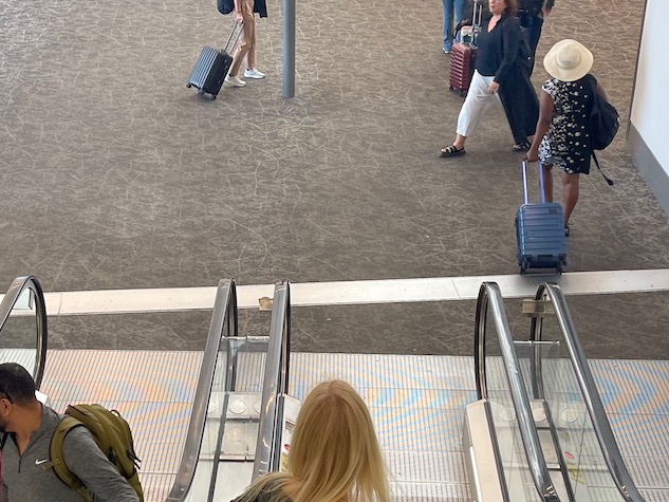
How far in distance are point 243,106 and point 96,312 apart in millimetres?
4447

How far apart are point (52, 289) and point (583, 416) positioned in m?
4.30

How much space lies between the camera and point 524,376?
5611 millimetres

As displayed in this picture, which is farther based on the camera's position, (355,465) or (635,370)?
(635,370)

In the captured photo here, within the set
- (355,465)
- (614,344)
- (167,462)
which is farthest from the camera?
(614,344)

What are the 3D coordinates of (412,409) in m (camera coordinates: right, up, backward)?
(0.46, -0.94, -7.03)

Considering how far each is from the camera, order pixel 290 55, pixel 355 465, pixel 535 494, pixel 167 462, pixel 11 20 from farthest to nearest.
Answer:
pixel 11 20
pixel 290 55
pixel 167 462
pixel 535 494
pixel 355 465

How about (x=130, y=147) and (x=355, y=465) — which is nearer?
(x=355, y=465)

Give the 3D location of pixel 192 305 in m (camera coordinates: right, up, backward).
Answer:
(-0.99, -0.38, -8.15)

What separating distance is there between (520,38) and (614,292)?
2581 mm

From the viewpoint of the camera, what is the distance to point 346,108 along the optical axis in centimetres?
1182

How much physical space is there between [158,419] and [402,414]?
144 centimetres

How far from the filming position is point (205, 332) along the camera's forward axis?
781 cm

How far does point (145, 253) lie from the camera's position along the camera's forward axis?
8865mm

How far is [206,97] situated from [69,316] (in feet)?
15.3

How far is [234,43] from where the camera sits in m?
13.1

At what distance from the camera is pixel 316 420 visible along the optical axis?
2608 mm

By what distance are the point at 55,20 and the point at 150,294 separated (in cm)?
761

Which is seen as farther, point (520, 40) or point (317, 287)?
point (520, 40)

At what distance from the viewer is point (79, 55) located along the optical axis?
13430 mm

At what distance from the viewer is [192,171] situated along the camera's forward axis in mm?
10316

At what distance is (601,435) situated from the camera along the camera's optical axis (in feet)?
16.2

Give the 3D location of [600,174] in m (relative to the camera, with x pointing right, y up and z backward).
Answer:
(2.26, 0.64, -10.40)
